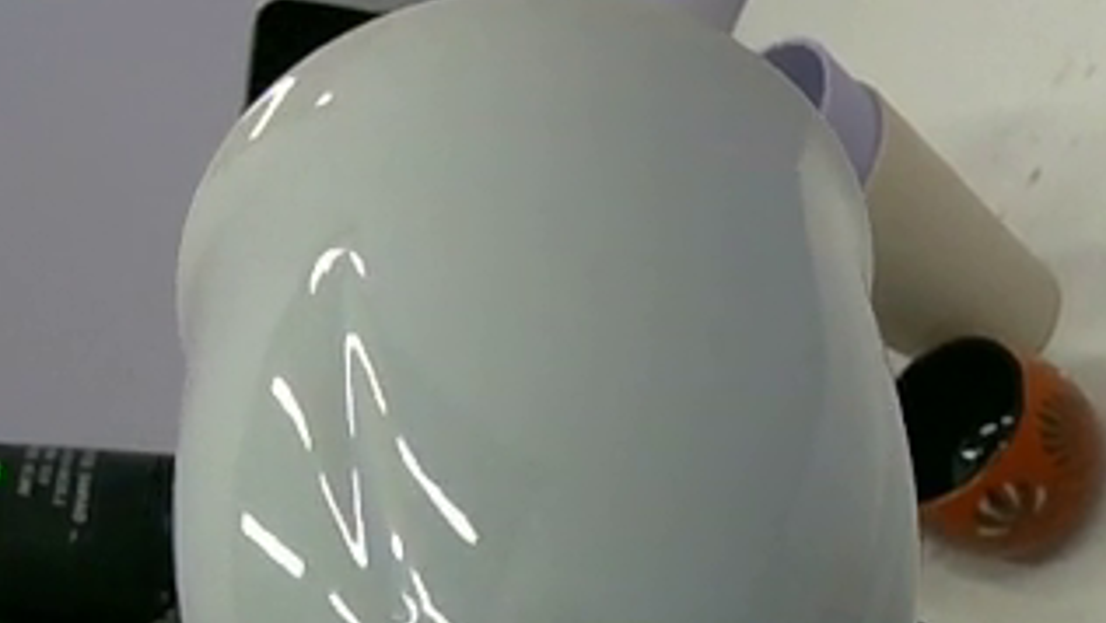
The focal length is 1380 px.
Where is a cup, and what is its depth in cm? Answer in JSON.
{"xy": [981, 509], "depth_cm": 49.7}
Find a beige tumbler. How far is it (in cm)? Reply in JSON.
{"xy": [957, 274], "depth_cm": 53.5}
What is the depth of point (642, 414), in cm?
11.1
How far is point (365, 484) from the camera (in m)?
0.112
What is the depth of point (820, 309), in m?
0.125
